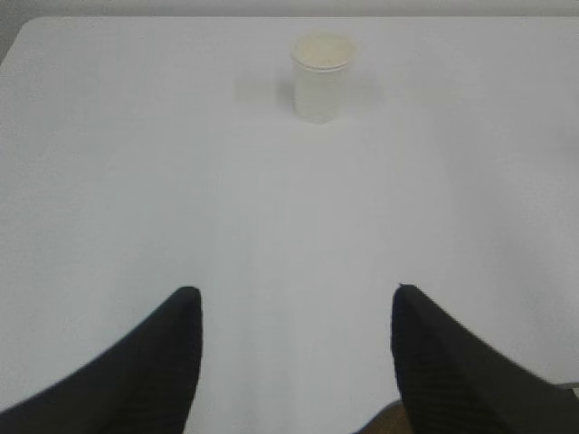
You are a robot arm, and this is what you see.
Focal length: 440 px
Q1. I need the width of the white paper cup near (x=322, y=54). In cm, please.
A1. 5.8

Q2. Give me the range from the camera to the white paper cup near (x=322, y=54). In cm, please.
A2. 51.6

